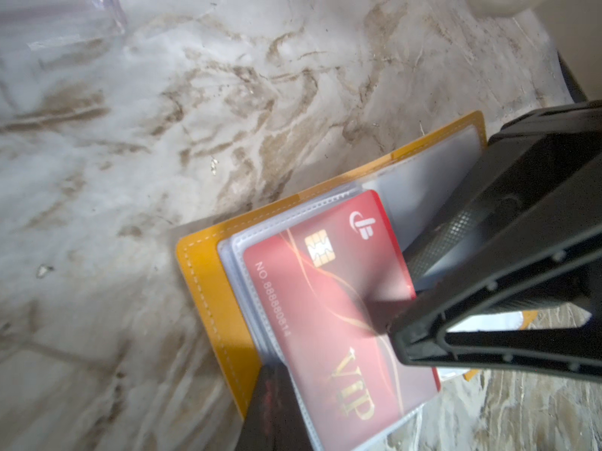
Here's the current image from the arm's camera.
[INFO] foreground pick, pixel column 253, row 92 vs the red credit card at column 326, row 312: red credit card at column 326, row 312
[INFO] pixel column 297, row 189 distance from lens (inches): 4.7
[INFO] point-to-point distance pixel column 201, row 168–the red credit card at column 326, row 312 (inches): 2.8
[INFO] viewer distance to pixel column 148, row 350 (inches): 3.1
